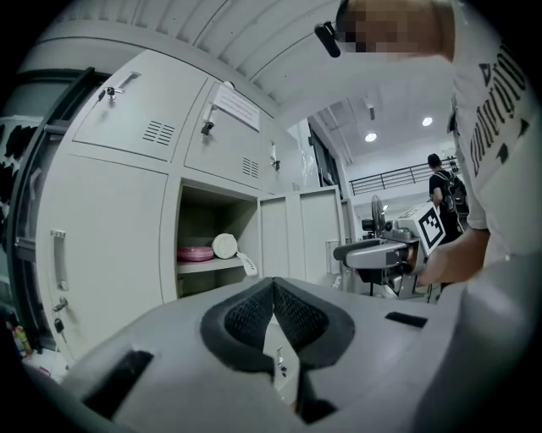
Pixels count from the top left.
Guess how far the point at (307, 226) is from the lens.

around 0.36 m

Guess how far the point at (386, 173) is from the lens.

around 4.23 m

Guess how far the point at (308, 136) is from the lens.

around 2.32 m

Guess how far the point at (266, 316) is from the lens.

around 0.09 m

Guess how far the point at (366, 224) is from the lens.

around 1.41 m

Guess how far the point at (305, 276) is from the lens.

around 0.34 m

